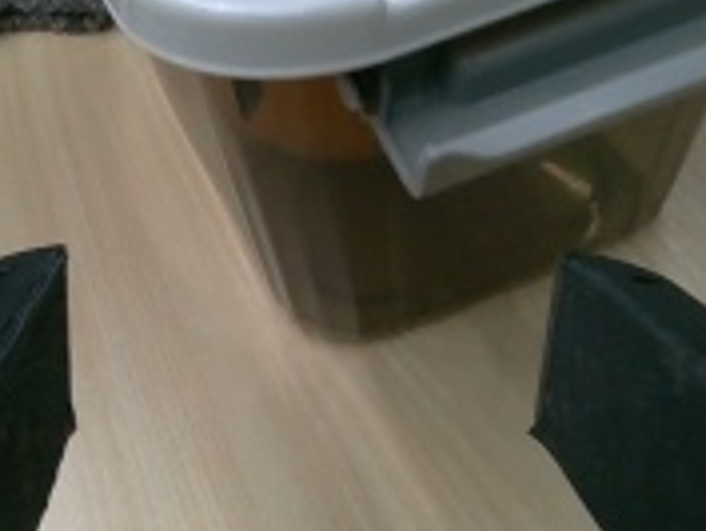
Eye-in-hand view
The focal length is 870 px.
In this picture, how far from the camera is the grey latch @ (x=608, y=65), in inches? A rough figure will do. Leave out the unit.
7

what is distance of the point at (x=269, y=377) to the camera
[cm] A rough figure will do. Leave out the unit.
25

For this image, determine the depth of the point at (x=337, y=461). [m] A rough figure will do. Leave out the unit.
0.24

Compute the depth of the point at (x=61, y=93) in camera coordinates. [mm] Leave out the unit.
344

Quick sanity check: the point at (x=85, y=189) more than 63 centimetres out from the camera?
no

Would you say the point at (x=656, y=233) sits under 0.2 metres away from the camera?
no

